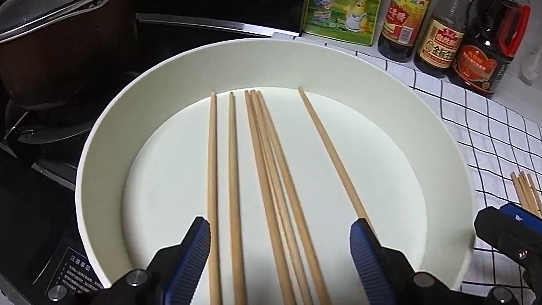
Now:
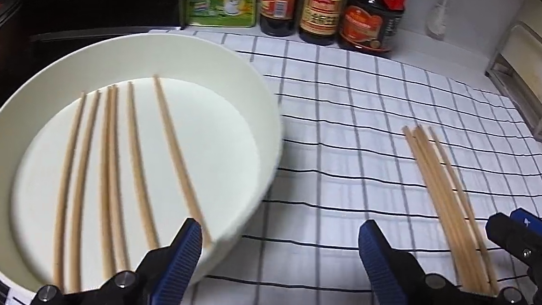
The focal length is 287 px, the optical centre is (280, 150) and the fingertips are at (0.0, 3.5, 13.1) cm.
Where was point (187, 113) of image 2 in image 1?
[345, 138]
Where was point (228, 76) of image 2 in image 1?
[392, 108]
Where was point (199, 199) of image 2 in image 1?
[376, 234]
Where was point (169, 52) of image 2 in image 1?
[320, 65]
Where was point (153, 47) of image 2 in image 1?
[303, 57]
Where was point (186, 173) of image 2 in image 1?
[361, 206]
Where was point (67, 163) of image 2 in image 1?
[213, 169]
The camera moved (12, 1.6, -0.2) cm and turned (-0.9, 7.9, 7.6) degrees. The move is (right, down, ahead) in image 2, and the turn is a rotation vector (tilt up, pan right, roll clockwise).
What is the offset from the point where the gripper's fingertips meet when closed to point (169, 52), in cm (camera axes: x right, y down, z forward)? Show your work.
Same point in image 1: (320, 65)
Lens distortion: too large to triangulate
Estimated depth ≈ 29.9 cm
Right of the camera ≈ -12.8 cm
Down from the camera ≈ -11.3 cm
Offset = (right, down, depth) - fingertips = (-12.8, -11.3, 29.9) - (0.0, 3.5, 13.1) = (-12.8, -14.8, 16.8) cm
Would the fingertips close on that exact spot? no
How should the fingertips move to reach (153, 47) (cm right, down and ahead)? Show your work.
Same point in image 1: (303, 57)
Lens distortion: too large to triangulate
Estimated depth ≈ 29.4 cm
Right of the camera ≈ -14.7 cm
Down from the camera ≈ -11.9 cm
Offset = (right, down, depth) - fingertips = (-14.7, -11.9, 29.4) - (0.0, 3.5, 13.1) = (-14.7, -15.4, 16.3) cm
Would the fingertips close on that exact spot? no
